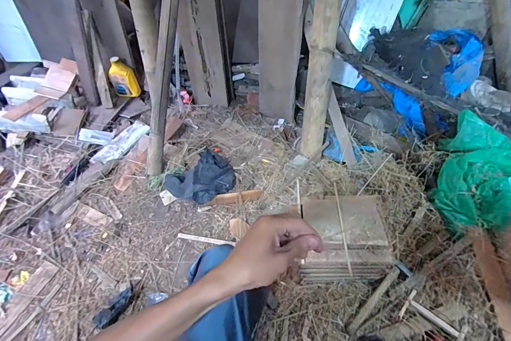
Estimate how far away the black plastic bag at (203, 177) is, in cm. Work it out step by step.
Endpoints: (175, 197), (229, 162)
Actual span ~ 24.2 cm
Apparent span = sqrt((229 - 175)**2 + (197 - 162)**2) = 64 px
Focal length ~ 290 px
Depth = focal length * actual span / apparent span = 290 * 24.2 / 64 = 109.7 cm
